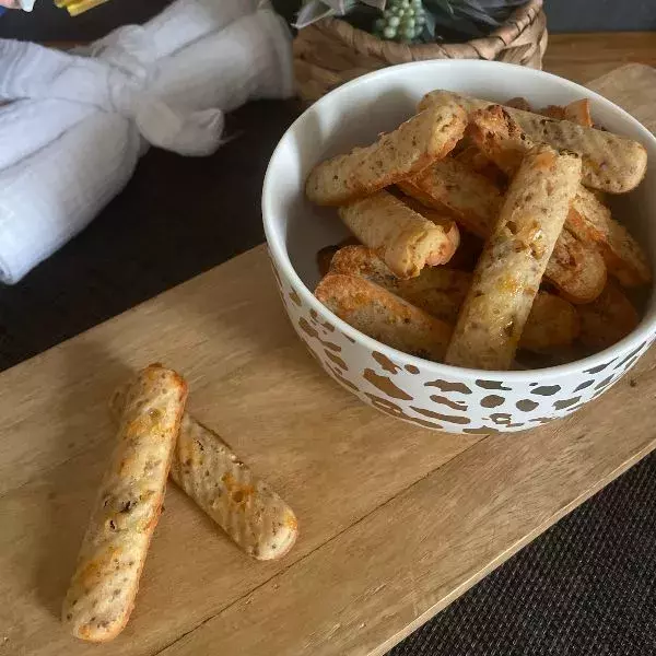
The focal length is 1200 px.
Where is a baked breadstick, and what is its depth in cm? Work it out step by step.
Pixel: (126, 508)
Opposite edges: (89, 640), (165, 369)
Size in the image = √((165 - 89)² + (640 - 369)²) = 281 px
Real size ≈ 9.7 cm
Distance = focal length · real size / size in the image = 1200 · 9.7 / 281 = 41.4 cm
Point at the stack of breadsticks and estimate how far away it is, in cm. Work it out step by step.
Pixel: (487, 235)
Opposite edges: (306, 192), (641, 248)
Size in the image = √((641 - 306)² + (248 - 192)²) = 340 px
Real size ≈ 12.0 cm
Distance = focal length · real size / size in the image = 1200 · 12.0 / 340 = 42.4 cm
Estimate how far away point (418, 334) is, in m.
0.415
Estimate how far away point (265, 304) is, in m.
0.496
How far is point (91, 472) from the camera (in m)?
0.444
